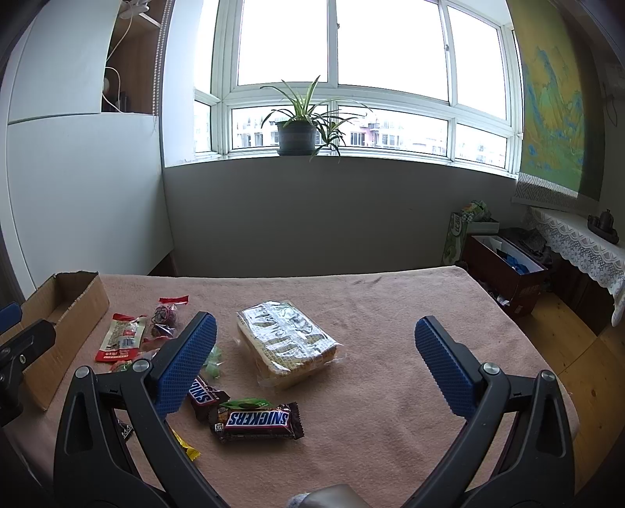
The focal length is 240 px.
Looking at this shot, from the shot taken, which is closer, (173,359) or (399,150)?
(173,359)

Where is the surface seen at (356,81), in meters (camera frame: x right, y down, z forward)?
(0.287, -1.093, 1.302)

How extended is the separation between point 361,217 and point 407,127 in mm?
1046

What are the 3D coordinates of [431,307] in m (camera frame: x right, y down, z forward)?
(0.185, 0.095, 0.336)

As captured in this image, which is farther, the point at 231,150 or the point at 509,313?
the point at 231,150

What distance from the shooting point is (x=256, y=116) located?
137.0 centimetres

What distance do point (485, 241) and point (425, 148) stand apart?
1.04 m

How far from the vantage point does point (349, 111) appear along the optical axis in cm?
137.0

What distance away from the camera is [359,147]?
1.48 m

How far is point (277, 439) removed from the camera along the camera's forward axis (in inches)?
6.42

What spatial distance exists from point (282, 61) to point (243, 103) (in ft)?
1.27

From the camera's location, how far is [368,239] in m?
0.88

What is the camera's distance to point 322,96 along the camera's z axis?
1.31m

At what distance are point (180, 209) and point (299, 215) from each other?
45.2 centimetres

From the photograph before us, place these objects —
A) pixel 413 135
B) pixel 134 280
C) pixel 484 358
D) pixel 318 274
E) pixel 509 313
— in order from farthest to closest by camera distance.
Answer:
pixel 413 135
pixel 318 274
pixel 509 313
pixel 134 280
pixel 484 358

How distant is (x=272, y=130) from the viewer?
1.42 meters

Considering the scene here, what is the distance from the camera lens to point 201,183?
76.6 cm

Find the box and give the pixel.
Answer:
(58, 324)

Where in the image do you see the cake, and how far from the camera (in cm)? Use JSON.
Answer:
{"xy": [287, 344], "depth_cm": 23.5}
